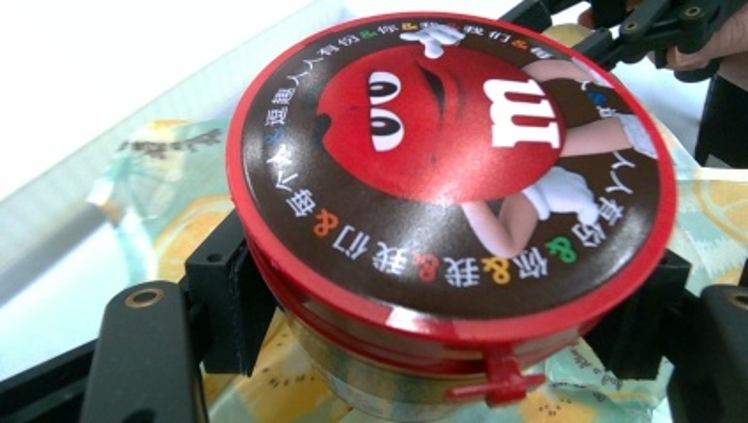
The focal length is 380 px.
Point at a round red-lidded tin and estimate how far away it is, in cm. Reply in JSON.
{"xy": [452, 185], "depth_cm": 6.0}
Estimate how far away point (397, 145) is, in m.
0.07
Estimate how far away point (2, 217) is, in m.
0.15
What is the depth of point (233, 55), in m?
0.22
